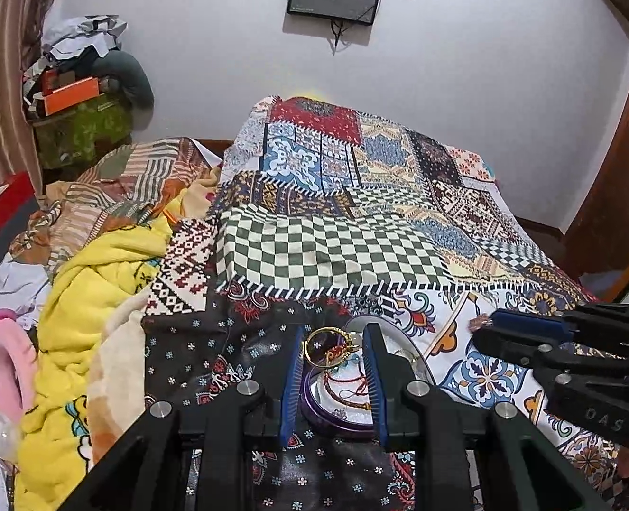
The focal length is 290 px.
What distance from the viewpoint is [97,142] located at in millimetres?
847

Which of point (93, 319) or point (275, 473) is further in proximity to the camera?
point (93, 319)

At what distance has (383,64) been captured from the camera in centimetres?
119.1

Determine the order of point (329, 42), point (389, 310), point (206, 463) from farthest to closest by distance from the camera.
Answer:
1. point (329, 42)
2. point (389, 310)
3. point (206, 463)

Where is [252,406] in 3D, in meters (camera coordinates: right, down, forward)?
(-0.018, 0.041, 0.071)

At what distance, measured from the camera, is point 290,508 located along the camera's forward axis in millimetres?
133

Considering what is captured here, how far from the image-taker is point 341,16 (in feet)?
3.211

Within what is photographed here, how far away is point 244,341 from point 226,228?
0.437 ft

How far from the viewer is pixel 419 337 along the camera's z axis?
25.7cm

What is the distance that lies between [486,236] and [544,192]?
1732 mm

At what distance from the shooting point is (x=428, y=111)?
4.408 ft

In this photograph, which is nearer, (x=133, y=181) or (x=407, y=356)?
(x=407, y=356)

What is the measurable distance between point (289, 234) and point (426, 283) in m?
0.157

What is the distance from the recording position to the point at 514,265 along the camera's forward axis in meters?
0.402

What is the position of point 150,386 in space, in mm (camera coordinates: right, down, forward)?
(-145, 112, 205)

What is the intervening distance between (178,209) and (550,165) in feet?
7.104

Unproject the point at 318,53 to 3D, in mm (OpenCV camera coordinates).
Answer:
(2, -977, 1166)

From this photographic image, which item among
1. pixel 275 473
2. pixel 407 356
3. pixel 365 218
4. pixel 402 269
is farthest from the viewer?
pixel 365 218

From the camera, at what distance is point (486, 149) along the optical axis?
1451 millimetres

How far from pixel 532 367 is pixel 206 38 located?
5.355ft

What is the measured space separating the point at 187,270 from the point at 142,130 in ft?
5.253

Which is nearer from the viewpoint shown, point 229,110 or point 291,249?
point 291,249

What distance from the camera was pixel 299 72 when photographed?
1238mm
